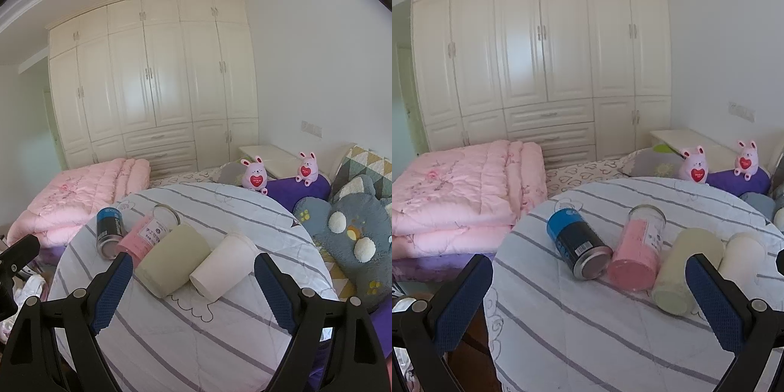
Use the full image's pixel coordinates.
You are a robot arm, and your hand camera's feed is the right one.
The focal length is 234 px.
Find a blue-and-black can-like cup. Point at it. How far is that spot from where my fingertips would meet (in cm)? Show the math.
Where the fingertips would meet: pixel (586, 249), depth: about 13.1 cm
Blue-and-black can-like cup: pixel (578, 242), depth: about 31.8 cm
Forward = object depth - fingertip depth = 31.8 - 13.1 = 18.7 cm
Right of the fingertips: about -1.2 cm
Down from the fingertips: about 4.0 cm
Distance = sqrt(forward^2 + right^2 + down^2) = sqrt(18.7^2 + (-1.2)^2 + 4.0^2) = 19.2 cm
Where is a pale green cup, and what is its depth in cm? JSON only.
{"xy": [679, 272], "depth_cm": 24.9}
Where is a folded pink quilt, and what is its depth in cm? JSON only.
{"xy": [452, 200], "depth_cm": 83.4}
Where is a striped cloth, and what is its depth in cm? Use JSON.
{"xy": [593, 348], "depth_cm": 22.4}
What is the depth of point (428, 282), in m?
0.879
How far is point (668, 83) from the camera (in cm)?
200.9
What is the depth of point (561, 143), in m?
2.077
